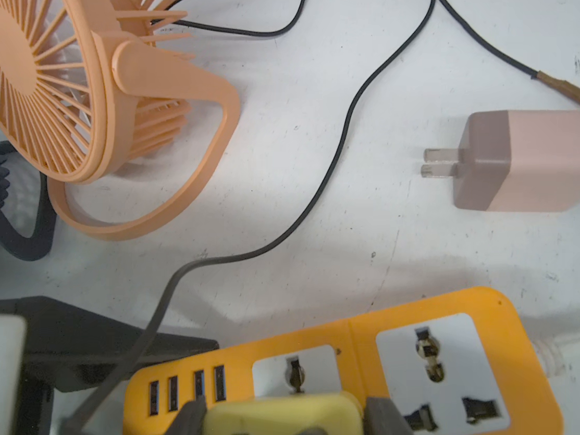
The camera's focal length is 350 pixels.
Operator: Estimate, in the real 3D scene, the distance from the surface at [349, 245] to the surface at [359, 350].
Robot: Roughly 5.6 cm.
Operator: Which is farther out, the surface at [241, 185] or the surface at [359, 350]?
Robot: The surface at [241, 185].
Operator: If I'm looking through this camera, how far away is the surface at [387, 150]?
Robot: Roughly 19.4 cm.
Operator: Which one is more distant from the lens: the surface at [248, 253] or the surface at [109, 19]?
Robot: The surface at [248, 253].
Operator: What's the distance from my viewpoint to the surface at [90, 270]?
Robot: Roughly 20.6 cm.
